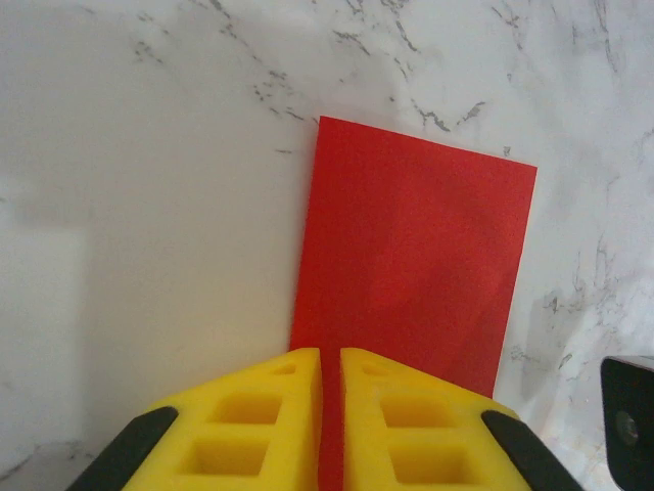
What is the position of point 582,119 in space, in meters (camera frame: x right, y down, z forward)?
(0.102, -0.050, 0.158)

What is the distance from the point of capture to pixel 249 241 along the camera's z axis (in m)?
0.077

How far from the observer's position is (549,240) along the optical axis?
0.159 meters

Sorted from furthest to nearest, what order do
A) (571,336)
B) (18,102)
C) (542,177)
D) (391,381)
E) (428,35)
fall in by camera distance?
(571,336), (542,177), (428,35), (391,381), (18,102)

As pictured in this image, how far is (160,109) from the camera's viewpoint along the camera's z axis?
0.063 meters

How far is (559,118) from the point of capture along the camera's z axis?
0.145 metres

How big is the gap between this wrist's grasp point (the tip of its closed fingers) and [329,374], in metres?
0.002

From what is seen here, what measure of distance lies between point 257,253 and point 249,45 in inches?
1.47

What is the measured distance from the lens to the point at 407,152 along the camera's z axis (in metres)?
0.097

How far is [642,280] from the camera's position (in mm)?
260

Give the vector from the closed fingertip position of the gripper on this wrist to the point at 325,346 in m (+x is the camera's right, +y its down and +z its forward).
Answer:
(-0.001, -0.006, -0.002)

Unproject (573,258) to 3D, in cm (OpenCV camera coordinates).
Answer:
(11.2, 0.7, 17.9)

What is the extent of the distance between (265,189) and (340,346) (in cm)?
4.3

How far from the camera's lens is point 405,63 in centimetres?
9.3

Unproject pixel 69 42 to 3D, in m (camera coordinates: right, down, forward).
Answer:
(-0.035, -0.027, 0.054)

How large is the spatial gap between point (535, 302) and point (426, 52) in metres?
0.114

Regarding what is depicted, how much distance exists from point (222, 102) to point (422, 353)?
88 mm

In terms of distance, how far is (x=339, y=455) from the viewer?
0.104 meters

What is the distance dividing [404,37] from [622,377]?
0.405ft

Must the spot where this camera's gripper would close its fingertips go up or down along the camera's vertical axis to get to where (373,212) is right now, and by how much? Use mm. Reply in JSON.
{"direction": "up", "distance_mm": 37}

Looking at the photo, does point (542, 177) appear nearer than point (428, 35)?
No

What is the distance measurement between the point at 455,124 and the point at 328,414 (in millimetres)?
83

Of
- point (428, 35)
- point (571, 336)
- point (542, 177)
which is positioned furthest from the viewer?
point (571, 336)

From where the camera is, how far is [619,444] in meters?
0.130

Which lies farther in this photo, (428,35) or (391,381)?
(428,35)

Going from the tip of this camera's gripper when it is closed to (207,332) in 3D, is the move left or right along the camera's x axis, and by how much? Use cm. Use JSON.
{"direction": "left", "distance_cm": 2.3}

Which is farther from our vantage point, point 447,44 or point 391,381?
point 447,44
